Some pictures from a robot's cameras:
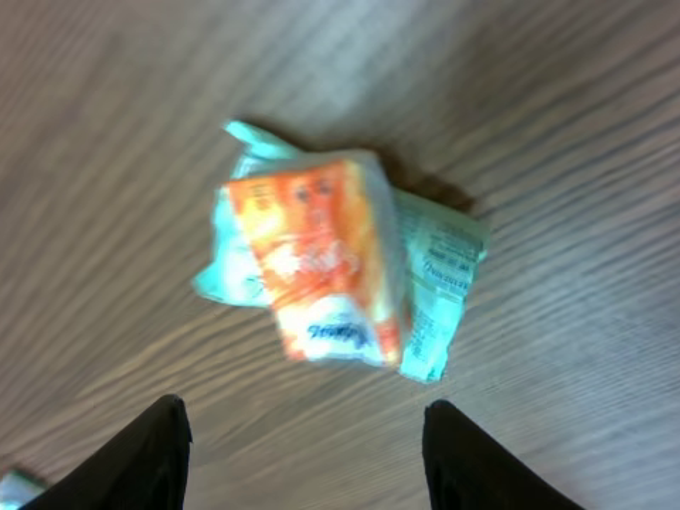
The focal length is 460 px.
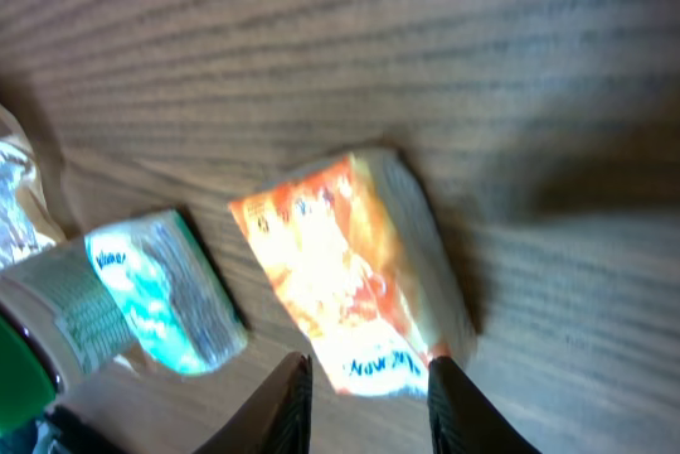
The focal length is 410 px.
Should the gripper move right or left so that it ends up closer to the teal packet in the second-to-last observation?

right

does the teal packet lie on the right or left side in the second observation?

left

